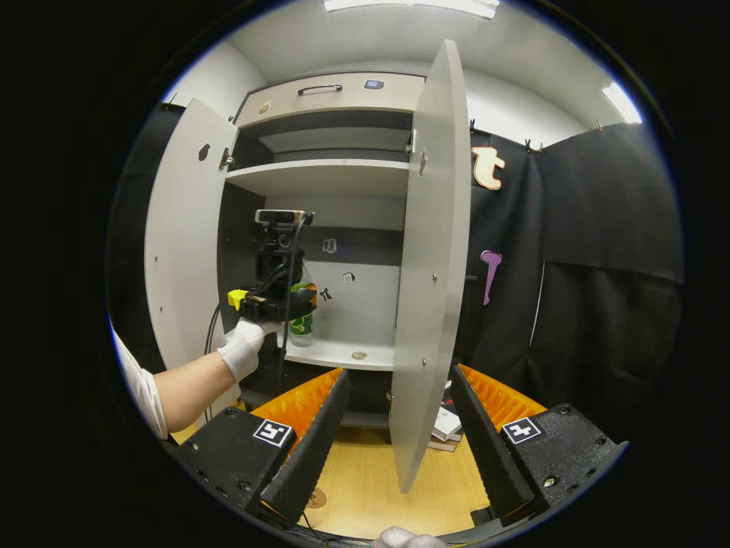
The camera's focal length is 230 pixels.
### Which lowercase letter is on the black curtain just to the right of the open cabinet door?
T

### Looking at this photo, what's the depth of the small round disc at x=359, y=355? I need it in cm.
50.2

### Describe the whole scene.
A light-coloured cabinet stands with its doors open, showing mostly empty shelves, in a room hung with black curtains. A white-gloved hand on the left holds a black device with a camera on it up to the cabinet, near a green bottle. In the foreground, two black and orange gripper fingers reach in over a wooden-looking floor.

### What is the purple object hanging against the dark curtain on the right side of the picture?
It is a flat purple shape with a long, narrow stem and a wider top.

